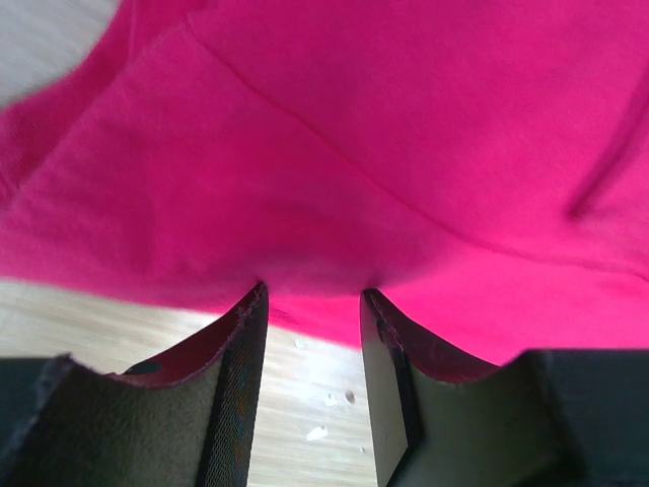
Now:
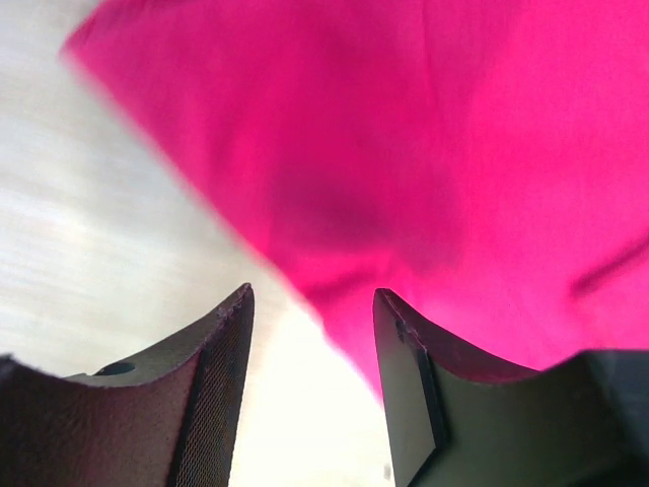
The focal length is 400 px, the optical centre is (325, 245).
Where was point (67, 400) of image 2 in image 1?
on the gripper
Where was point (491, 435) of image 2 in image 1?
on the gripper
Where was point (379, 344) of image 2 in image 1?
on the gripper
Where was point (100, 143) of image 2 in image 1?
out of view
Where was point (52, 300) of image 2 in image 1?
out of view
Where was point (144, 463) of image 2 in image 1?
on the gripper
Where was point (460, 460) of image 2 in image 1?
on the gripper
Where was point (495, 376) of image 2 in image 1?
on the gripper
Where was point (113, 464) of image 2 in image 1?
on the gripper
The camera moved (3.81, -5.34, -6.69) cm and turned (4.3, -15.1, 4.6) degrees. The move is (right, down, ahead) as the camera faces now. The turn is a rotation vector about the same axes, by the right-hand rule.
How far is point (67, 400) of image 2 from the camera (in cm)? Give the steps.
In image 1: it moves with the camera, so can't triangulate
Estimated depth: about 4.2 cm
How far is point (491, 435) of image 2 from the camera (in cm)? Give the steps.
In image 1: it moves with the camera, so can't triangulate
Estimated depth: about 5.6 cm
